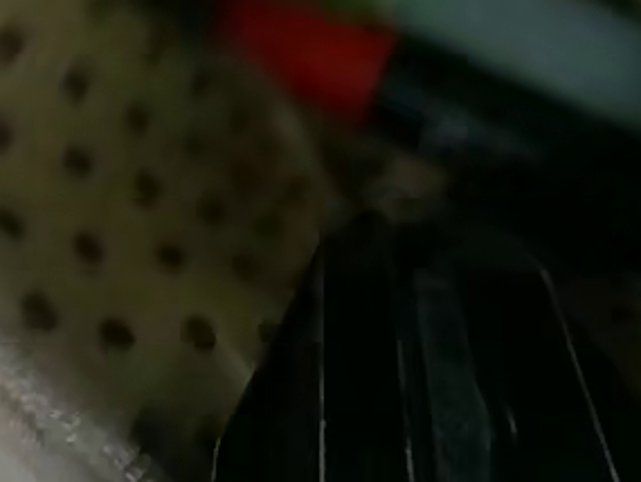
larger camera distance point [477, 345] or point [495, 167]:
point [495, 167]
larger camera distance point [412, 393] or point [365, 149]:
point [365, 149]
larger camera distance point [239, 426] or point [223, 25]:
point [223, 25]
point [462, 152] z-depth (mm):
100
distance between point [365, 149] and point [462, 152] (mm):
12
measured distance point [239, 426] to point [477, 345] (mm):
19
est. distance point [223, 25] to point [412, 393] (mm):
53
